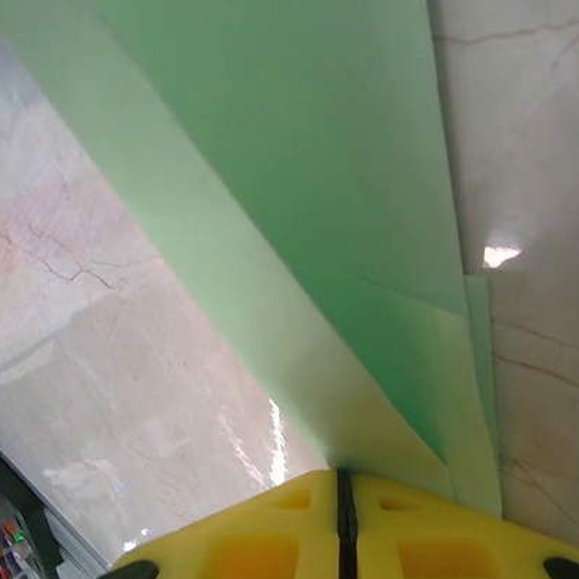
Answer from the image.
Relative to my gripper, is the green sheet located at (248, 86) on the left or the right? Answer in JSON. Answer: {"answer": "left"}
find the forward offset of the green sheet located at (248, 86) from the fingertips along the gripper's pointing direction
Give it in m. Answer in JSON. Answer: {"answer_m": 0.006}
